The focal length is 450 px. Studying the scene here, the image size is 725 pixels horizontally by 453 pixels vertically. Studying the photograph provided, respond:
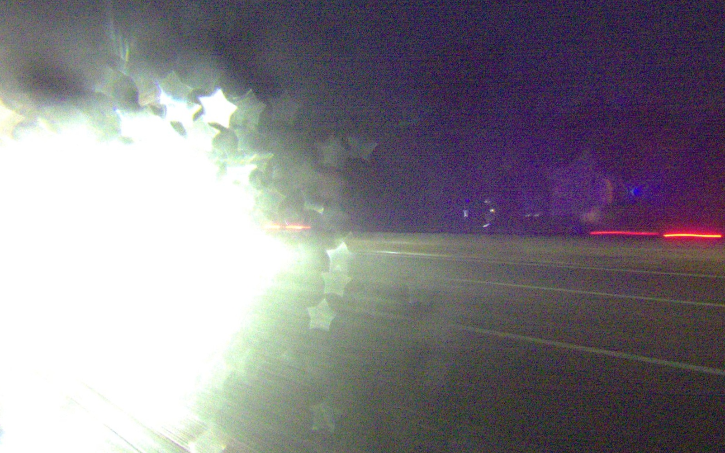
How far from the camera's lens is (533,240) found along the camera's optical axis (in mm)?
13920

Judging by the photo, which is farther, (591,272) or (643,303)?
(591,272)

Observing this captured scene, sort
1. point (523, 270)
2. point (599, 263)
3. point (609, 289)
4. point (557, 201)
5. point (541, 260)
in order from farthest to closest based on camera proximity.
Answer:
point (557, 201) → point (541, 260) → point (599, 263) → point (523, 270) → point (609, 289)

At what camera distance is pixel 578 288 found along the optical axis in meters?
8.59

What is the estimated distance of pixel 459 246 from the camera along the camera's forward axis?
15.5 m

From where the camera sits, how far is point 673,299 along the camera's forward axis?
753 centimetres

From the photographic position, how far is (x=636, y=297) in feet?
25.4

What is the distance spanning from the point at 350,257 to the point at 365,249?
1873 mm

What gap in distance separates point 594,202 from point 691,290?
105 ft

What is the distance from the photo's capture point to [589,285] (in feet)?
29.3

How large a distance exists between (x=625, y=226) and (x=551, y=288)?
1438 cm

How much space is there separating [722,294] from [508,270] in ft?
14.5

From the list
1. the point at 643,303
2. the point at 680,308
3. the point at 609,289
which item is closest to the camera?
the point at 680,308

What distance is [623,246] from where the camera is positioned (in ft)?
40.4

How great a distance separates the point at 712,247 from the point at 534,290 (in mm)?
5716

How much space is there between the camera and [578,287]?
8.79 metres

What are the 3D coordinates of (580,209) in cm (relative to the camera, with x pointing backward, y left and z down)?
(-3829, -1840, -143)

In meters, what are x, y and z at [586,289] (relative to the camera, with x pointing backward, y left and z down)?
(-8.55, -4.19, 1.14)

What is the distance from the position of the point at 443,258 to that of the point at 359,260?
277 cm

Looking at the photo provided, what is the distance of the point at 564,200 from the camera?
129 ft

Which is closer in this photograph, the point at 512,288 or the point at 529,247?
the point at 512,288

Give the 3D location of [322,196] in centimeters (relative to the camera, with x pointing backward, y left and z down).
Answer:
(-7718, 695, -506)

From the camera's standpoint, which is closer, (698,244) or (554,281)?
(554,281)
